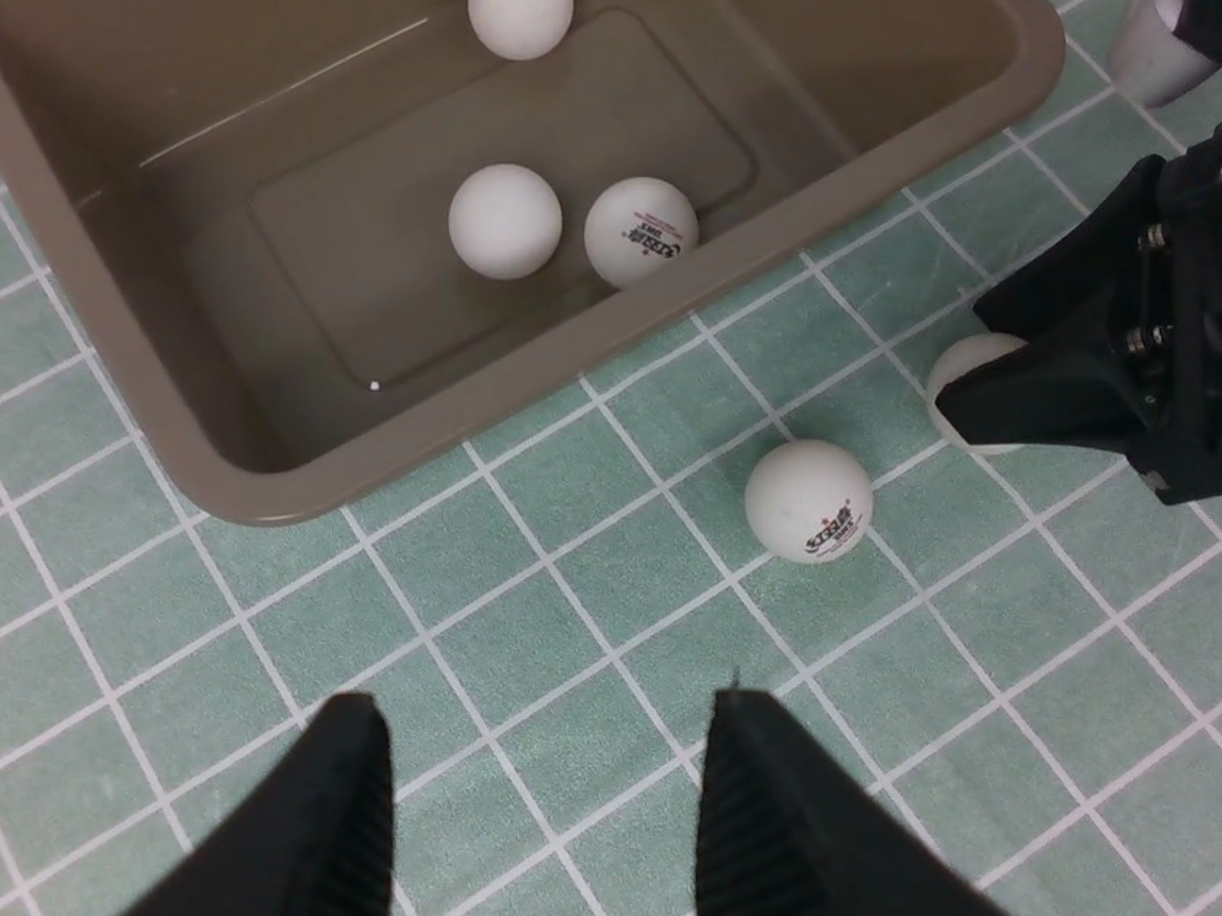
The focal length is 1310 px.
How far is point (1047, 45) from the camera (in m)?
0.408
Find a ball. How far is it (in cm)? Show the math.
Position in the image: (809, 503)
Endpoints: (745, 502), (873, 502)
Size in the image = 873 - 745 = 128 px
Real size ≈ 3.9 cm
Depth = focal length · real size / size in the image = 1310 · 3.9 / 128 = 39.9 cm
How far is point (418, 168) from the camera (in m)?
0.504
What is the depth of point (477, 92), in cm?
51.8
